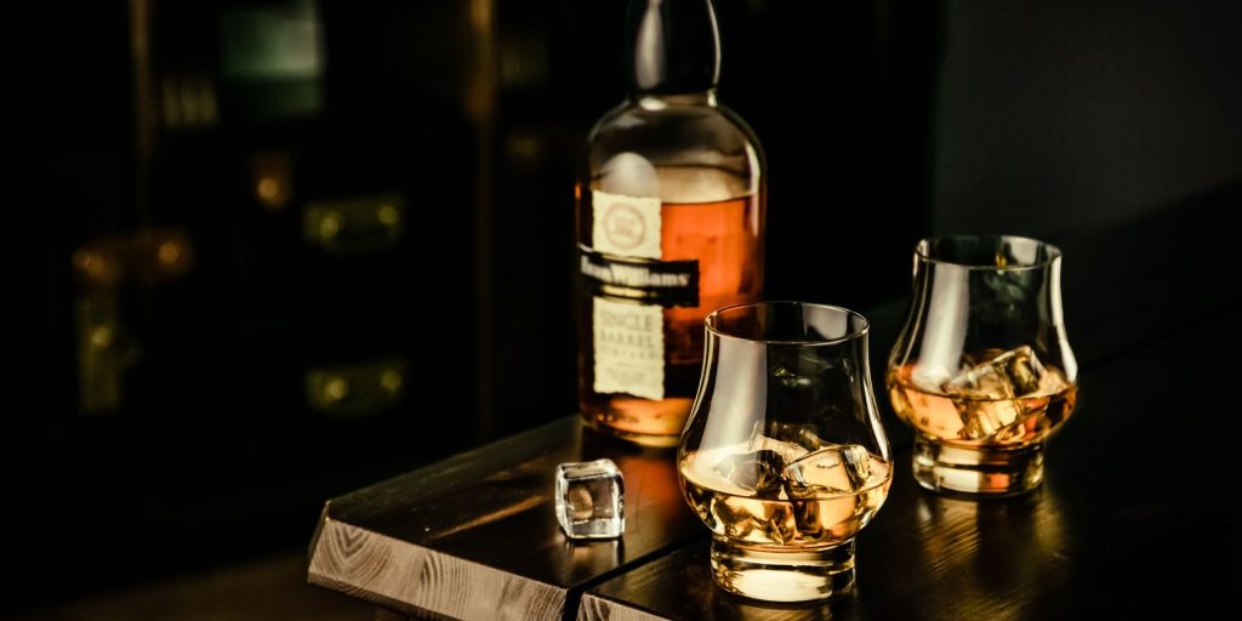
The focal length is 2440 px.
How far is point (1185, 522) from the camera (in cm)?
99.0
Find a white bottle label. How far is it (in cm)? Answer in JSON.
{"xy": [628, 319], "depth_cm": 108.0}
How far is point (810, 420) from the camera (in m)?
0.898
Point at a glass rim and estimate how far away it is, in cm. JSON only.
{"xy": [790, 342], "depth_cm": 89.3}
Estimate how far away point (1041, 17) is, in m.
1.405
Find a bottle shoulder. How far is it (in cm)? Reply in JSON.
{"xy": [672, 143], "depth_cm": 109.1}
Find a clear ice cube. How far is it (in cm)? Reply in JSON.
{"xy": [997, 392], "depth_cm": 100.5}
